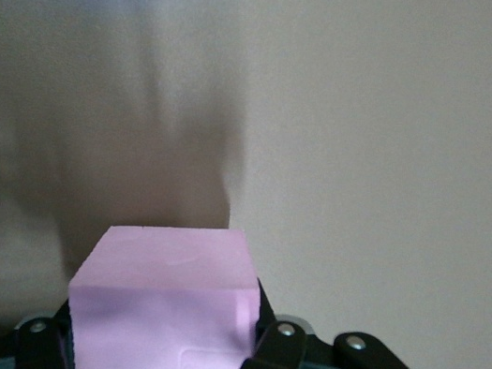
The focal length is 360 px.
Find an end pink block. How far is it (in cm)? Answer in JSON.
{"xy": [166, 299], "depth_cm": 11.6}
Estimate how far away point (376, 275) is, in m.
0.218
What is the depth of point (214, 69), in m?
0.160
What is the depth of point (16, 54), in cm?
14.4
